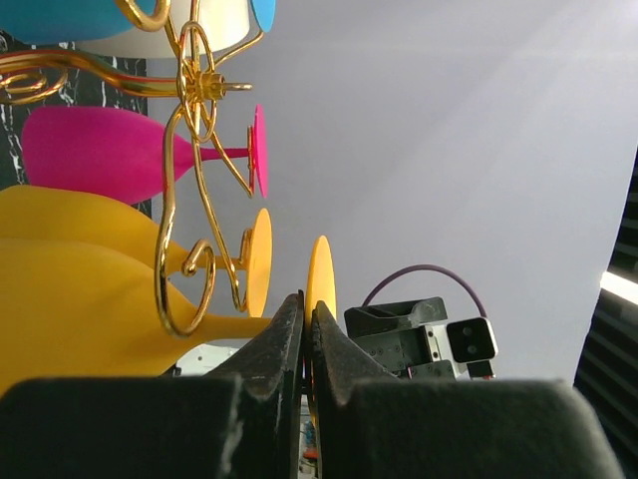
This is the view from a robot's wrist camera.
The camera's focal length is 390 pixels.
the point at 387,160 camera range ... 0.79 m.
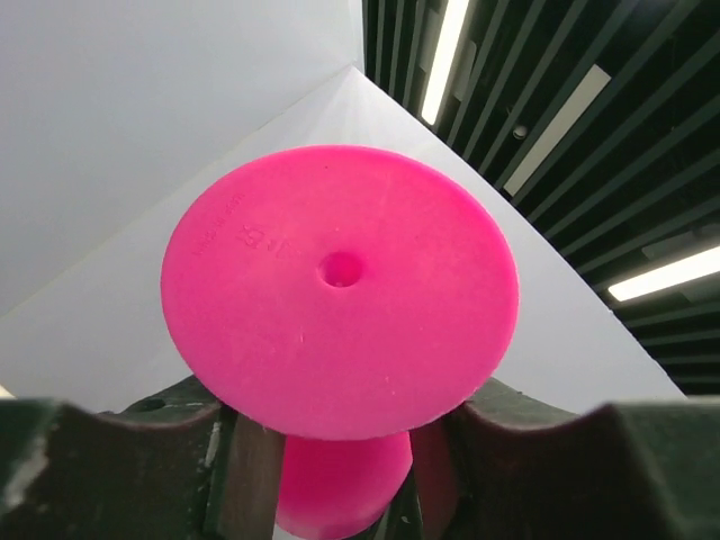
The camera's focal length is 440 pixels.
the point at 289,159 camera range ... 0.10 m.
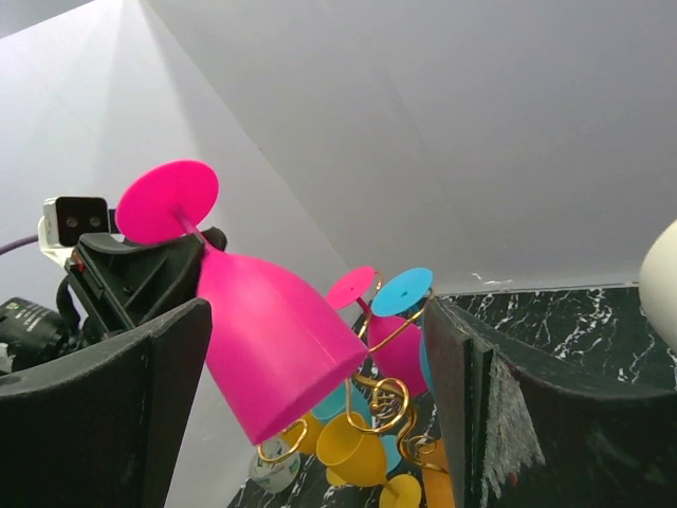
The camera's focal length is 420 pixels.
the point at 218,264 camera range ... 0.25 m.
